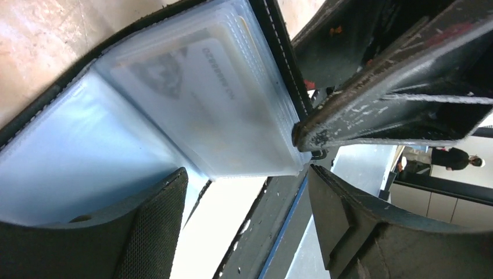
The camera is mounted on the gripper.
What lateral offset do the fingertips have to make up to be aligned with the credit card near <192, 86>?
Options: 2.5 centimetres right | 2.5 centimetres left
2.5 centimetres left
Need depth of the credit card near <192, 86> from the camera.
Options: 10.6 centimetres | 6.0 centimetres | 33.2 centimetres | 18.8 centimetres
10.6 centimetres
